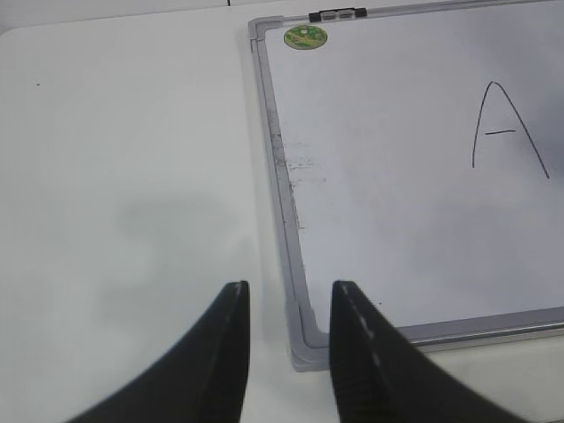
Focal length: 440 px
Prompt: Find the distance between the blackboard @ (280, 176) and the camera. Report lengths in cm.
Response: Around 41 centimeters.

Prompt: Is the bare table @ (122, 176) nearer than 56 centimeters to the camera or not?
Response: Yep.

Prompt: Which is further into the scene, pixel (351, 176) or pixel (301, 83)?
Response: Pixel (301, 83).

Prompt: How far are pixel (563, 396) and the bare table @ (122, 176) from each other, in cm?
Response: Around 39 centimeters.

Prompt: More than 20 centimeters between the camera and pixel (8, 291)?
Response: Yep.

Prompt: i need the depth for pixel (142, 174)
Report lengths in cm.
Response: Around 42 centimeters.

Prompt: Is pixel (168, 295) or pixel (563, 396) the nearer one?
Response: Pixel (563, 396).

